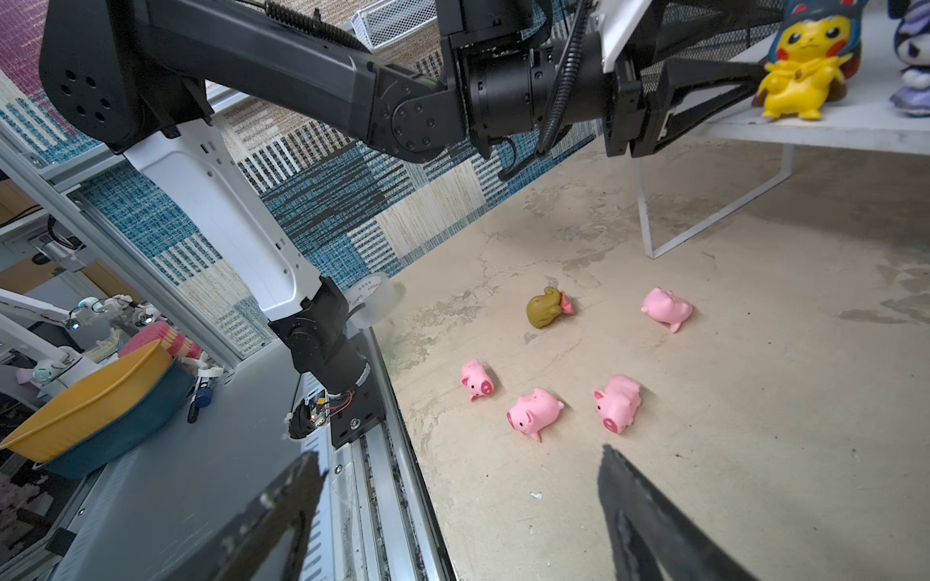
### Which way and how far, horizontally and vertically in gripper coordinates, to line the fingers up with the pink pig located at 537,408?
Right: 7.3 centimeters, down: 13.7 centimeters

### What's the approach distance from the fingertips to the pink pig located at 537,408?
15.5 centimeters

